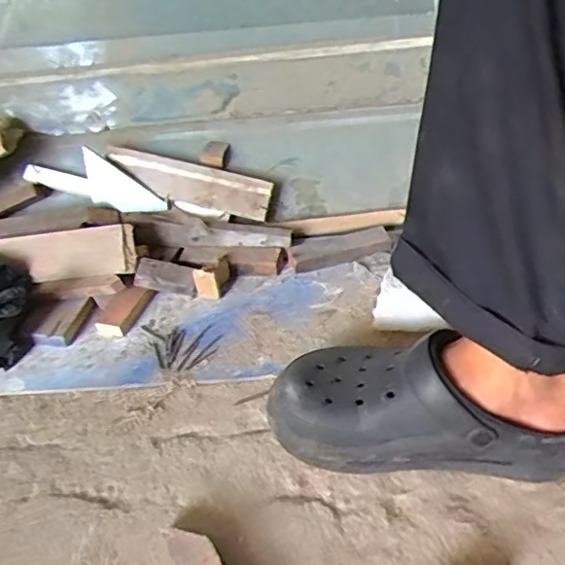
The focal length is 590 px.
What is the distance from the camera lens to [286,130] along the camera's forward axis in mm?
764

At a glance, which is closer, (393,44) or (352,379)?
(352,379)

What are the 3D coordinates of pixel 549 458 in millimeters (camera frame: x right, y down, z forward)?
(214, 141, 474)

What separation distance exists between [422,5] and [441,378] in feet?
1.778

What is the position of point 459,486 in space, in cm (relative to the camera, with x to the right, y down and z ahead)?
(15.1, 17.5, 50.6)

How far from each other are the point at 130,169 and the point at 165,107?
0.094 metres

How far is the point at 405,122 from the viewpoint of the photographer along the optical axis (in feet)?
2.463

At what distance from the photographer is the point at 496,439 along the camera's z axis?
18.39 inches

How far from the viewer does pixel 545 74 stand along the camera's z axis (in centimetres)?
36.2

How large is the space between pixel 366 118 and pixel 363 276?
209 millimetres

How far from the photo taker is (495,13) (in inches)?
14.28

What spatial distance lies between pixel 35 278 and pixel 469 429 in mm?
498

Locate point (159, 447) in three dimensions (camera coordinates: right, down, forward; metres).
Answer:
(-0.116, 0.157, 0.561)

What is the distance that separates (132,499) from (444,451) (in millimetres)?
274

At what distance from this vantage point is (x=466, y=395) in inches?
18.43

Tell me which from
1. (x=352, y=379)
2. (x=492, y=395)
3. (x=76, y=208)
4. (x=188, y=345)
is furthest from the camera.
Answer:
(x=76, y=208)

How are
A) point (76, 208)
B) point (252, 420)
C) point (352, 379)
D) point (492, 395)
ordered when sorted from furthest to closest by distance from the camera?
1. point (76, 208)
2. point (252, 420)
3. point (352, 379)
4. point (492, 395)

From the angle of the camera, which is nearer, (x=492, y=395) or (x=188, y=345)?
(x=492, y=395)

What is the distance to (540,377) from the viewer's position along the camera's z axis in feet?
1.491

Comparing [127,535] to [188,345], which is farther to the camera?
[188,345]

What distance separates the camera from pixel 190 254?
0.714m

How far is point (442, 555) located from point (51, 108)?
675 millimetres

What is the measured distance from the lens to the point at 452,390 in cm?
47.0
